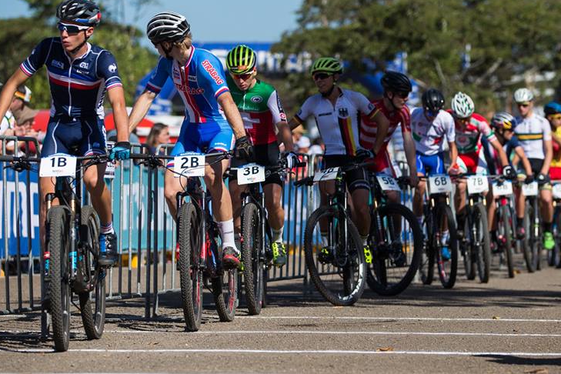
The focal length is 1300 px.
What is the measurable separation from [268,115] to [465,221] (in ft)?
14.6

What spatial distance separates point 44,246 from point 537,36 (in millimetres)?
44359

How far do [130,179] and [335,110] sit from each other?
201cm

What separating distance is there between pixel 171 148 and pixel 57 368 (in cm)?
619

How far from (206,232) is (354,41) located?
36.1 meters

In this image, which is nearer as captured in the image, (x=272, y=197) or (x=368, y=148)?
(x=272, y=197)

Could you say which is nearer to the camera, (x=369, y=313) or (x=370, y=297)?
(x=369, y=313)

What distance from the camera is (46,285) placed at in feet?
28.8

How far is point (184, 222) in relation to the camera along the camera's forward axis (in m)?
9.04

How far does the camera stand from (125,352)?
7.94 m

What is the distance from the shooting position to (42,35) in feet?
209

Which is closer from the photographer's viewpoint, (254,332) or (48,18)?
(254,332)

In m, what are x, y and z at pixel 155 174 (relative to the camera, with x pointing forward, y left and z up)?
(10.58, 1.02, 0.10)

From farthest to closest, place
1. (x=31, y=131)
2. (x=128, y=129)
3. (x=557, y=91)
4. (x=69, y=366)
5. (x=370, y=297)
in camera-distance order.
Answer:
(x=557, y=91), (x=31, y=131), (x=370, y=297), (x=128, y=129), (x=69, y=366)

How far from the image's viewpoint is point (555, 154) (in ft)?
62.8

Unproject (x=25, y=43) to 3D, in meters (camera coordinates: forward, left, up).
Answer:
(65.88, 12.93, 7.27)

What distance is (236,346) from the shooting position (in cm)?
830

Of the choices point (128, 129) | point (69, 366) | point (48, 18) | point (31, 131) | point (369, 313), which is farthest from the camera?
point (48, 18)

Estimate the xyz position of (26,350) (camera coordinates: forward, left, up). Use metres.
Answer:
(8.07, 1.57, -1.01)

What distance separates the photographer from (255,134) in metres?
11.1

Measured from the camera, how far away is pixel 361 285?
37.8 feet

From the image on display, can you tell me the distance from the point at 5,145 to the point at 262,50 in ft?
131

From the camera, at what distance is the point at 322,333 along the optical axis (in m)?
9.24
